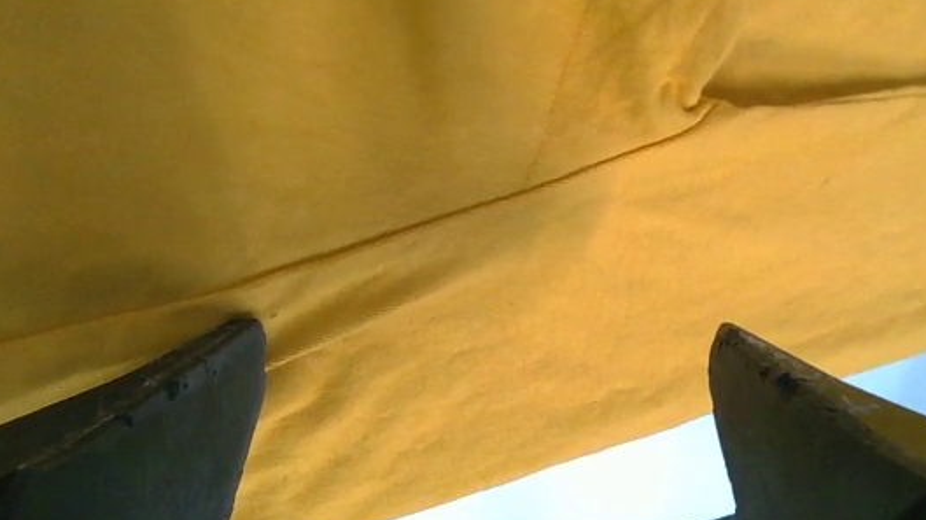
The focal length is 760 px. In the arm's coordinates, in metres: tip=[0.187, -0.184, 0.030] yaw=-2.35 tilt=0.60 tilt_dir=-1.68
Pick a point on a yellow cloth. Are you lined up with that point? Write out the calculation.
Yellow cloth: at (503, 93)
Where the gripper would land if lowered vertically: (430, 280)
Error right in the image ≈ 0.017 m
Error up in the image ≈ 0.040 m
Image right, in the arm's axes = (cos(yaw), sin(yaw)) = (cos(-2.35), sin(-2.35)) = (-0.703, -0.711)
Image up, in the arm's axes = (-sin(yaw), cos(yaw)) = (0.711, -0.703)
Move = error right · image right + error up · image up = 0.017 · (-0.703, -0.711) + 0.040 · (0.711, -0.703) = (0.016, -0.040) m
New position = tip + move = (0.187, -0.184) + (0.016, -0.040) = (0.203, -0.224) m
Distance to move = √(0.016² + (-0.040)²) = 0.043 m
Lined up (within 0.02 m)? 0.043 ≥ 0.02, so no
